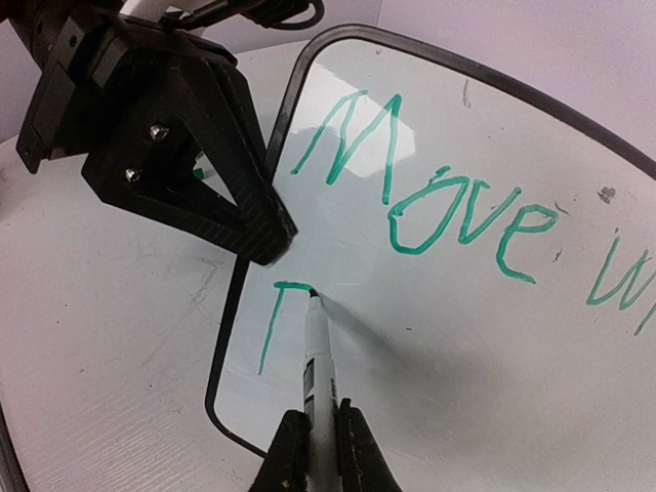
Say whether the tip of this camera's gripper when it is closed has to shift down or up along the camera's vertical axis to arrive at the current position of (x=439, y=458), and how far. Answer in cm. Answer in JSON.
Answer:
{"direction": "down", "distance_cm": 4.5}

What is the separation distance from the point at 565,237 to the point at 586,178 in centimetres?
2.1

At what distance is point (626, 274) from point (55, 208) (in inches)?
16.83

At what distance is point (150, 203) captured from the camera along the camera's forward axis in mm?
123

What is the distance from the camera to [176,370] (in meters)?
0.221

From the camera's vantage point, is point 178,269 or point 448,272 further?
point 178,269

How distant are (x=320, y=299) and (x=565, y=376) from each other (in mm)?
102

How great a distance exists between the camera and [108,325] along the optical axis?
0.231 meters

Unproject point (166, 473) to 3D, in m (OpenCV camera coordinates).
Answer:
(-0.097, 0.143, 0.178)

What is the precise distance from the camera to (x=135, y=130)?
10.8 cm

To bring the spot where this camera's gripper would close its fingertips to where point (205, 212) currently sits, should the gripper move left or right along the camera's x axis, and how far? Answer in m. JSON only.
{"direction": "left", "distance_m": 0.046}

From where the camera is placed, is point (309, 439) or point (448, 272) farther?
point (448, 272)

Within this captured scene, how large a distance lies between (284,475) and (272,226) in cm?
8.2

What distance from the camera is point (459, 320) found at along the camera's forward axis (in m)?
0.116

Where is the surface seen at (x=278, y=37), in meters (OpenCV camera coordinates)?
(-0.078, -0.391, 0.577)

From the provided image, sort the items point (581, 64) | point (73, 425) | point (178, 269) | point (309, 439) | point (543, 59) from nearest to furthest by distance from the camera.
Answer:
point (309, 439)
point (73, 425)
point (178, 269)
point (581, 64)
point (543, 59)

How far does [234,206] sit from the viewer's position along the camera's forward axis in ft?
0.476

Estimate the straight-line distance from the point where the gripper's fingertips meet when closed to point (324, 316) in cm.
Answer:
4.1

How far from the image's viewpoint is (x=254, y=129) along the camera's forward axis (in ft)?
0.438

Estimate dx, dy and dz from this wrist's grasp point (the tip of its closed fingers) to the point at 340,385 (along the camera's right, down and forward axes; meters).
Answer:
(0.006, 0.007, 0.047)

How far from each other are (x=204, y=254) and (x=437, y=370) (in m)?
0.214

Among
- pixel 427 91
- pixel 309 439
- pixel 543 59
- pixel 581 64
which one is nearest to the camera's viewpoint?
pixel 309 439

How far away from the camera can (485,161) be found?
100 mm

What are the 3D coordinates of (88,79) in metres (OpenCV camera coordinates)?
(-0.072, -0.052, 0.085)

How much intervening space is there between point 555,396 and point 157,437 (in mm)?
224

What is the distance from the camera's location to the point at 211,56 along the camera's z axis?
0.399 ft
